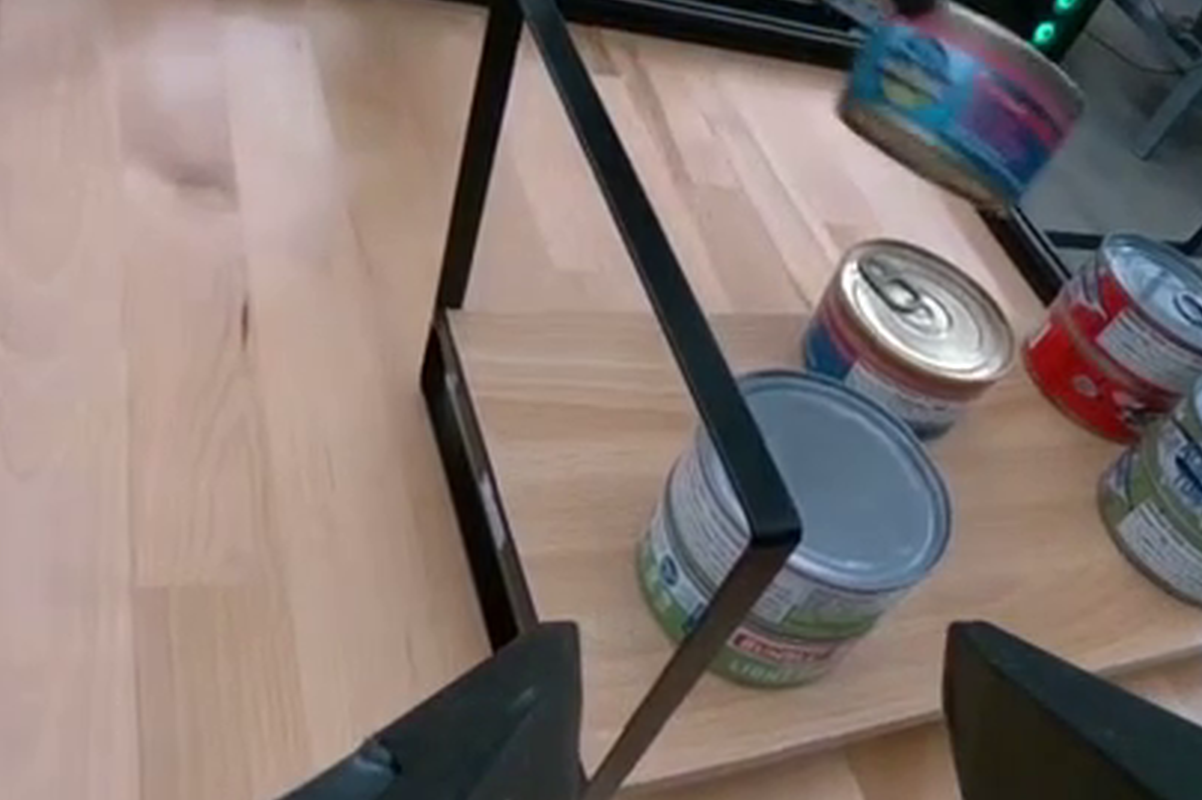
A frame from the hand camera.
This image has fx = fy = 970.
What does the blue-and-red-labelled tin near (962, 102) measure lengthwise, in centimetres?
7.9 centimetres
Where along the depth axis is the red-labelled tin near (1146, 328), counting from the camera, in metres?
0.438 metres
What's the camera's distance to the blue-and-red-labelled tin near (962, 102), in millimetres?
330 millimetres
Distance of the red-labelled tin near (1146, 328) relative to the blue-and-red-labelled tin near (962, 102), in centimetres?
16.8 centimetres
